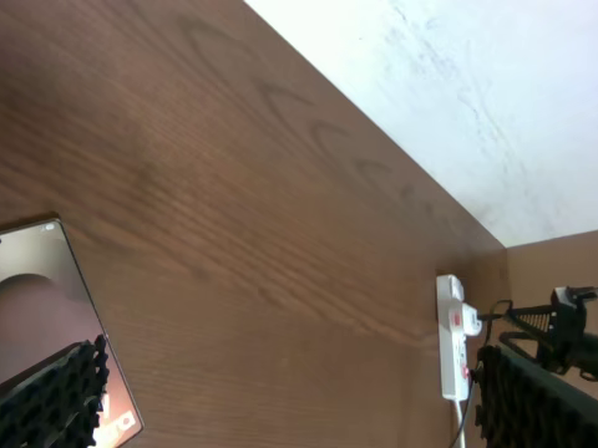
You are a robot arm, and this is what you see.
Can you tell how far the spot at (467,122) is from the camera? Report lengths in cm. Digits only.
67.4
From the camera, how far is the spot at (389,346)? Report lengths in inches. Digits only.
22.5
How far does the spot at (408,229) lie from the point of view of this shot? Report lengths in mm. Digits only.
699
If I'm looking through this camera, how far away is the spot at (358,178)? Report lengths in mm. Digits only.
613
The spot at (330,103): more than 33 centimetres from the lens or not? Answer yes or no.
Yes.
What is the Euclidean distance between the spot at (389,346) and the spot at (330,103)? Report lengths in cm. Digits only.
36.2
